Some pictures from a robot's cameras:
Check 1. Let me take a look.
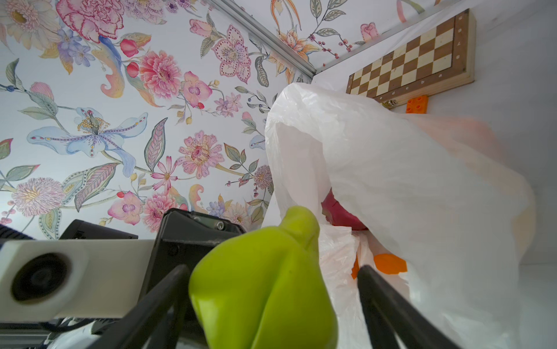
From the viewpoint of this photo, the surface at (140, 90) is 585mm away.
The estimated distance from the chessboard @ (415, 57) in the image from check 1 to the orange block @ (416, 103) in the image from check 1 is 90mm.
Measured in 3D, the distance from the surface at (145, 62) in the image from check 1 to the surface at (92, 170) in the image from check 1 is 332mm.
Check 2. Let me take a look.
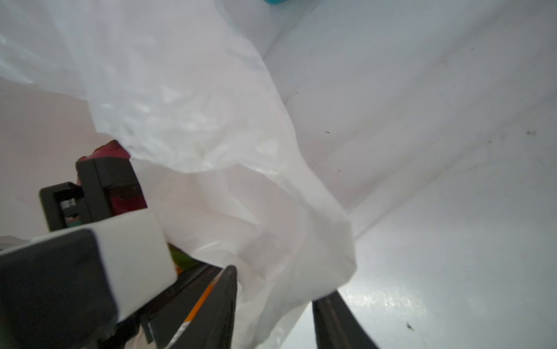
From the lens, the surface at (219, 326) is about 66mm away.
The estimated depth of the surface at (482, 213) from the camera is 129mm.
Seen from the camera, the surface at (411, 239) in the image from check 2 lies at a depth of 145mm.
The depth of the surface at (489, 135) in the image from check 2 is 129mm.
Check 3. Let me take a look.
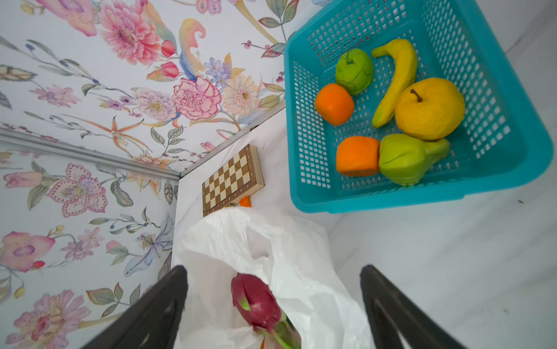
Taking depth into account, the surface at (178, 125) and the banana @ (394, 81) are 601mm apart.
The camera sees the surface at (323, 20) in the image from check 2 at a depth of 176mm.
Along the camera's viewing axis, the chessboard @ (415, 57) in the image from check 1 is 380mm out.
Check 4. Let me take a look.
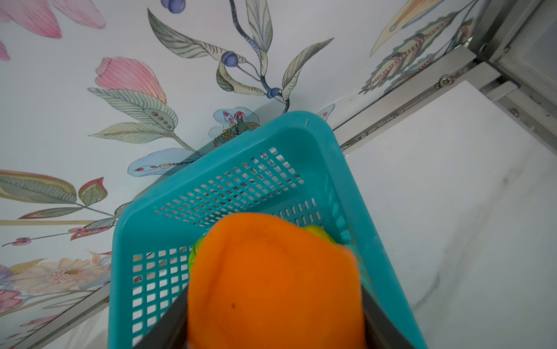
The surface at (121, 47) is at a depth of 115mm.
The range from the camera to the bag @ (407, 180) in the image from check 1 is 146mm.
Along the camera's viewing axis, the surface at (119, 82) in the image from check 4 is 130mm out.
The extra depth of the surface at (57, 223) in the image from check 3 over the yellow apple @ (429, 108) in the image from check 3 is 347mm.
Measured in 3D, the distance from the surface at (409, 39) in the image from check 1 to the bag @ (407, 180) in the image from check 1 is 466mm.
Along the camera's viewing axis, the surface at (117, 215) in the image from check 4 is 257mm out.
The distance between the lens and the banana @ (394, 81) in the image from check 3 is 319mm.
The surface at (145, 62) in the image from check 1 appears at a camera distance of 586mm.
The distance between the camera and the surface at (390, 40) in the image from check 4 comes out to 193mm.
